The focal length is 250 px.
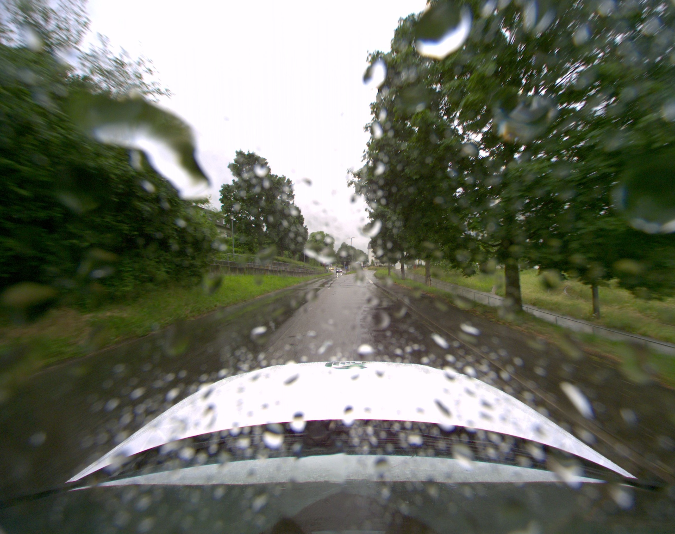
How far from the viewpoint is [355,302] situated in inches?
409

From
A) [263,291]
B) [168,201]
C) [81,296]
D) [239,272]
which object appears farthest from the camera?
[239,272]

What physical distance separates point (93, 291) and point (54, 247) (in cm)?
144

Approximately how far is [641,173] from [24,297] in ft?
38.4

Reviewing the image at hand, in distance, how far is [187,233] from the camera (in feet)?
31.1

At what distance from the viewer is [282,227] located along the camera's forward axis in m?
27.8

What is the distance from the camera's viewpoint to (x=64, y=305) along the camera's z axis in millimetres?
5716

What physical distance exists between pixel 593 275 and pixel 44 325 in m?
12.9

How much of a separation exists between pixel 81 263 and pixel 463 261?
13208 millimetres

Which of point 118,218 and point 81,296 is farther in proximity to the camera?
point 118,218

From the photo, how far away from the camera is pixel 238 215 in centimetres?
2603

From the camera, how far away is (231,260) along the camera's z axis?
21.1 metres

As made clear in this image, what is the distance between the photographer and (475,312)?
720 cm

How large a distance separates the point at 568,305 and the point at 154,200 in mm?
25037

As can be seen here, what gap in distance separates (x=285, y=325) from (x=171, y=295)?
506 cm

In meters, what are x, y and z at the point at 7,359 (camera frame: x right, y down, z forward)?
(-5.19, 1.44, 3.92)

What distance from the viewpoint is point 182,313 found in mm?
7555

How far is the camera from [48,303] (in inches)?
215

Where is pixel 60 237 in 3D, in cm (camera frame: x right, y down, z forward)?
(-581, -57, 521)

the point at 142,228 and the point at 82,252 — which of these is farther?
the point at 142,228

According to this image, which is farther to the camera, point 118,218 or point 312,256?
point 312,256

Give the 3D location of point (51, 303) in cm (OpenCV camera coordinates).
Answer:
(-632, 82, 550)

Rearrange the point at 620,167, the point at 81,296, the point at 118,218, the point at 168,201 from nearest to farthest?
the point at 620,167 < the point at 81,296 < the point at 118,218 < the point at 168,201
